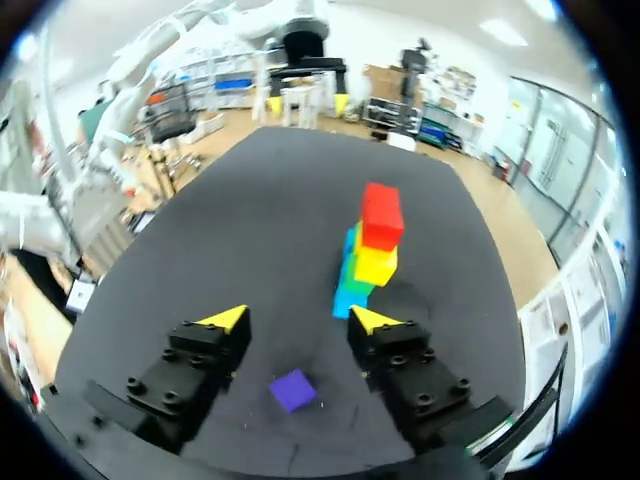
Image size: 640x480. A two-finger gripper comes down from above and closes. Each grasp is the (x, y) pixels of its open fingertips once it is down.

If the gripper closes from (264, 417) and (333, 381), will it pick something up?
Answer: Yes

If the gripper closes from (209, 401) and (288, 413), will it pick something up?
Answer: No

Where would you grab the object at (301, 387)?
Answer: [[268, 403], [317, 377]]

